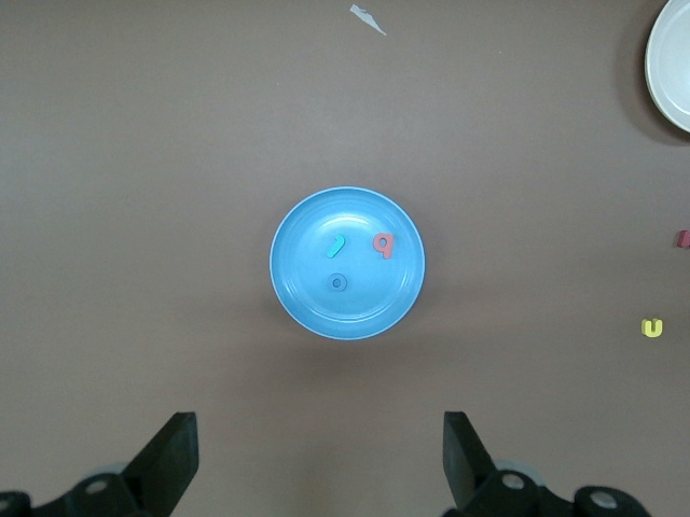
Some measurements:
If I drew a straight line from the surface at (226,380) to the surface at (41,158), how long would it be?
0.380 m
Please estimate how far the surface at (458,80) lies from the surface at (587,319).
0.362 m
Could you estimate how far the surface at (226,380) is from the camera?
0.579 m
distance from camera to the surface at (42,341)?
0.572 m
Please tell me the depth of the surface at (41,158) as seen from the camera.
0.538 m
What's the depth to the surface at (502,410)?
0.583 m
How far is the surface at (502,410) away from the surface at (425,344)?
0.148 m
the surface at (425,344) further than 1 m from cam
Answer yes or no.
no
